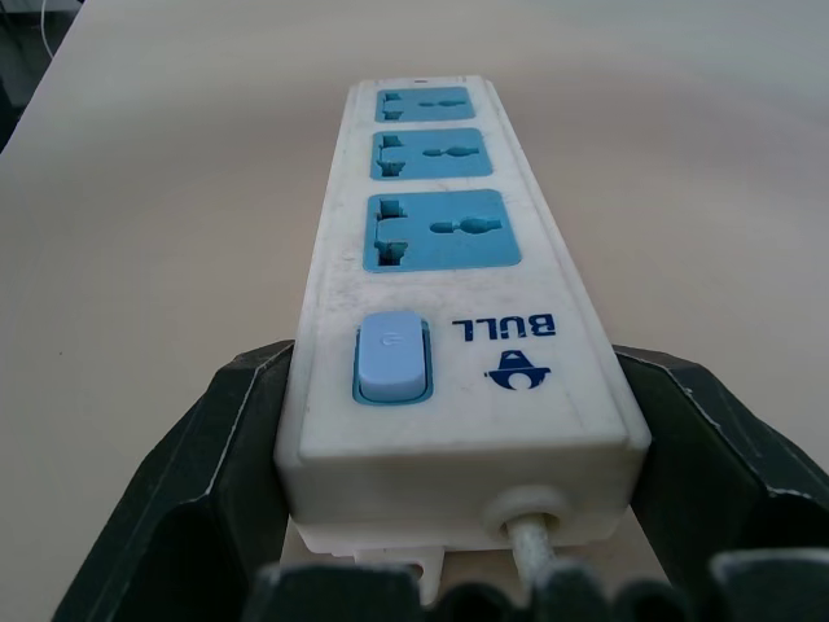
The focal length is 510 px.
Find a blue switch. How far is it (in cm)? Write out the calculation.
Position in the image: (390, 369)
Edge pixels: (358, 357), (426, 357)
Span in pixels = 426 − 358 = 68 px
Actual span ≈ 1.1 cm
Depth = focal length × actual span ÷ span in pixels = 510 × 1.1 ÷ 68 = 8.2 cm
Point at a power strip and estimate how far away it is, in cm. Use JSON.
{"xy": [459, 402], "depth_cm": 7.5}
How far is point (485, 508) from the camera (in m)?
0.077
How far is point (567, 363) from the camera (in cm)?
8.0
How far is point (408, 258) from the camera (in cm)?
10.5
